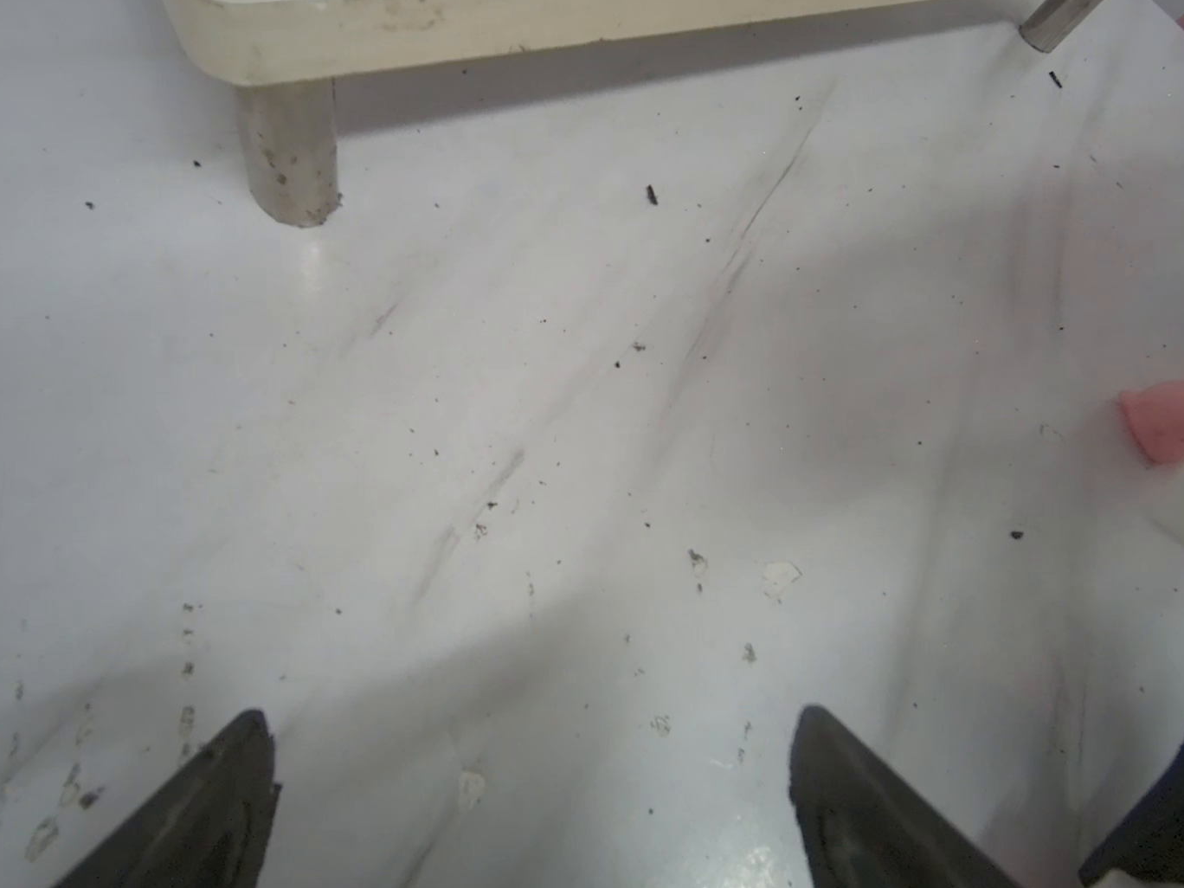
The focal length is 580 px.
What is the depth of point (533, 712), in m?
0.13
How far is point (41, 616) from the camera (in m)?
0.12
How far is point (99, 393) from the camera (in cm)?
13.5
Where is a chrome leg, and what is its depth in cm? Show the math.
Pixel: (289, 151)
Edge pixels: (243, 157), (337, 151)
Apparent span = sqrt((337 - 243)^2 + (157 - 151)^2) = 94 px
Real span ≈ 2.3 cm
Depth = focal length * real span / apparent span = 580 * 2.3 / 94 = 14.2 cm
